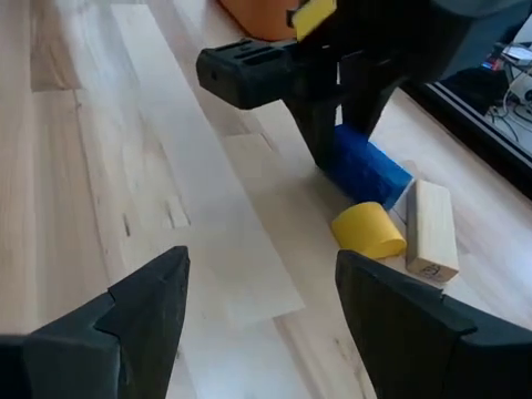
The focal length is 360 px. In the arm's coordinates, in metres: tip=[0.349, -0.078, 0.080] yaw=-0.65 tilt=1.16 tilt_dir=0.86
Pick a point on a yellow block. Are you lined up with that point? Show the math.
Yellow block: pixel (367, 234)
Going straight down, the gripper lands at: (230, 371)
Error right in the picture ≈ 0.080 m
Error up in the picture ≈ 0.077 m
Picture right, in the arm's axes = (cos(yaw), sin(yaw)) = (cos(-0.65), sin(-0.65)) = (0.796, -0.605)
Picture up, in the arm's axes = (-sin(yaw), cos(yaw)) = (0.605, 0.796)
Move = error right * picture right + error up * picture up = 0.080 * (0.796, -0.605) + 0.077 * (0.605, 0.796) = (0.110, 0.013) m
Goal = tip + move = (0.349, -0.078) + (0.110, 0.013) = (0.459, -0.065) m
Length of the move = sqrt(0.110^2 + 0.013^2) = 0.111 m
Lined up (within 0.02 m)? 0.111 >= 0.02, so no
